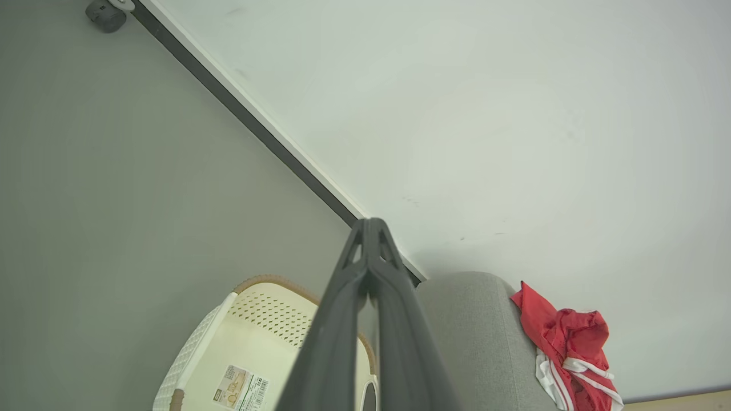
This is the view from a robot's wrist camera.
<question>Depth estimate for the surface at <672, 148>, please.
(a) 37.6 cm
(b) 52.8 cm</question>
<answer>(b) 52.8 cm</answer>
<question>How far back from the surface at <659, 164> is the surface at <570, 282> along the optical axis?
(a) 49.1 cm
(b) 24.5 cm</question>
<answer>(b) 24.5 cm</answer>
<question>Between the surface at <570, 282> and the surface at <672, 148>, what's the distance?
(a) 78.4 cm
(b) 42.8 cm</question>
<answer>(b) 42.8 cm</answer>
